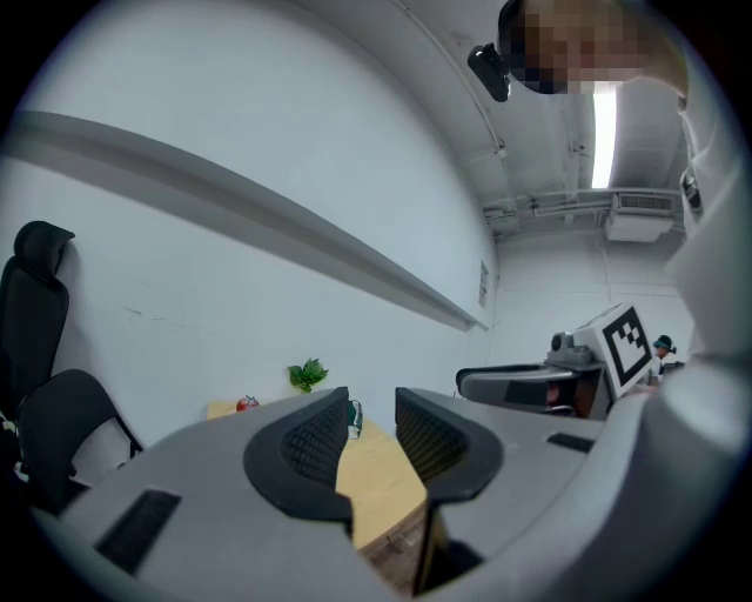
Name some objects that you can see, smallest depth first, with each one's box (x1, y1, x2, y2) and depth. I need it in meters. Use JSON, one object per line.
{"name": "green and white can", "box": [348, 400, 363, 440], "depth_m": 0.641}
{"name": "green leafy plant", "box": [288, 359, 329, 393], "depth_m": 0.710}

